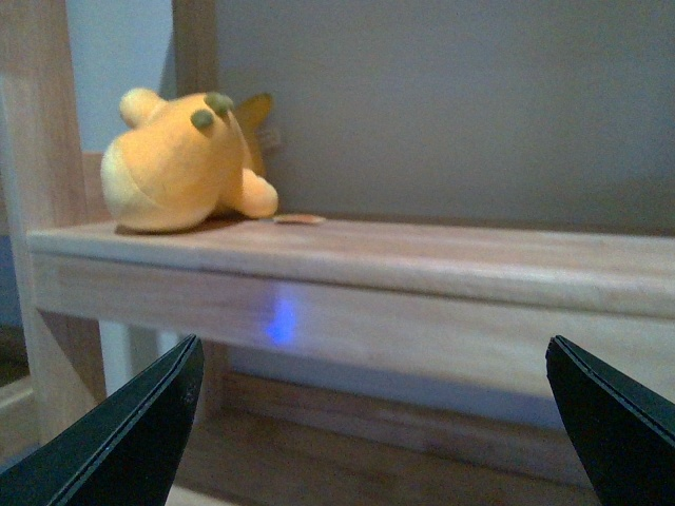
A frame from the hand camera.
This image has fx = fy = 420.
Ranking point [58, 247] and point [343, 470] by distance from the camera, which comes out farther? point [343, 470]
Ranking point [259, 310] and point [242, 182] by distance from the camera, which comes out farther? point [242, 182]
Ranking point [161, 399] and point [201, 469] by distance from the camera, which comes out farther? point [201, 469]
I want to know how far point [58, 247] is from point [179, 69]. 29.4 cm
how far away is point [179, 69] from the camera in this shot 54.6 cm
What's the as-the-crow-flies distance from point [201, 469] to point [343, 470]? 18.9 cm
